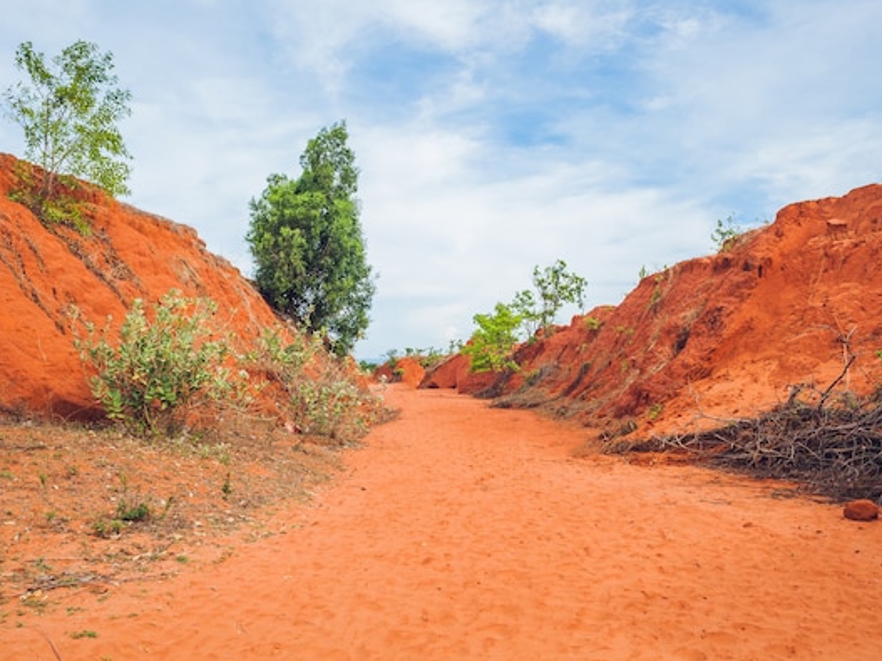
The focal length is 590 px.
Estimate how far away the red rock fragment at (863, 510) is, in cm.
640.6
